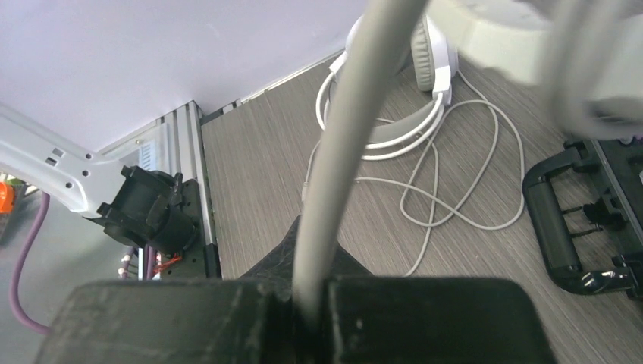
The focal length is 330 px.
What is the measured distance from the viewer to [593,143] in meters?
0.31

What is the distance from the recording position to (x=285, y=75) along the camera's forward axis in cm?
69.2

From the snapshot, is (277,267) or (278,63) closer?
(277,267)

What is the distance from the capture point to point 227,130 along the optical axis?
0.59m

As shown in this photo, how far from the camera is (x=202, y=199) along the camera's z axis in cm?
51.5

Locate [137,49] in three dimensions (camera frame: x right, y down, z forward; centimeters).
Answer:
(-31.2, -23.7, 56.4)

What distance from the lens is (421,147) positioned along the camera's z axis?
434 mm

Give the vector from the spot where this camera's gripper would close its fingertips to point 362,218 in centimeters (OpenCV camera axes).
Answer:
(6.0, 2.3, 26.1)

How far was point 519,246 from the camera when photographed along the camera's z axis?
33.4 cm

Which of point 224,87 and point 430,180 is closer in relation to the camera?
point 430,180

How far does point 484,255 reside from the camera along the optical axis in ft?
1.12

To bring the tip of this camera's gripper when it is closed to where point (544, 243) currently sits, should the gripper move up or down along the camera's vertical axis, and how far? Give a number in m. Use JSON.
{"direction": "down", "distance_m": 0.038}

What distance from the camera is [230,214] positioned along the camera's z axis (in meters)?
0.49

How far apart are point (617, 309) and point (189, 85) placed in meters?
0.70

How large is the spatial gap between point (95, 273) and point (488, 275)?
557mm

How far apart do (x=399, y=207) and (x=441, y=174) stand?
0.07 metres

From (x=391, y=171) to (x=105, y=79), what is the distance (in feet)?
1.75

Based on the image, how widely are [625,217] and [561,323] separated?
10.7cm

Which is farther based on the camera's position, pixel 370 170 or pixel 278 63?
pixel 278 63

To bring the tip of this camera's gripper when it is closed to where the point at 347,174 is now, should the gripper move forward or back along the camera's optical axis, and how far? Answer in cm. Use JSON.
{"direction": "back", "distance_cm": 9.2}

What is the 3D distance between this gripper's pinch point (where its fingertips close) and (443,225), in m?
0.27

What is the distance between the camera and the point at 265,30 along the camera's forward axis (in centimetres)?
60.7

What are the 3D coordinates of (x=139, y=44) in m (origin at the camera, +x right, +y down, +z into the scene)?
(-0.306, -0.244, 0.560)

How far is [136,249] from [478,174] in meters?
0.51

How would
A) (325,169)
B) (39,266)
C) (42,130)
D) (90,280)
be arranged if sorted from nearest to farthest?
(325,169), (42,130), (90,280), (39,266)

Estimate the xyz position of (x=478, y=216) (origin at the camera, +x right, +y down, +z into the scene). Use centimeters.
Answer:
(18.0, 3.4, 36.3)

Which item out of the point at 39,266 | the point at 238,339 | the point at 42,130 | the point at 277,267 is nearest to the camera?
the point at 238,339
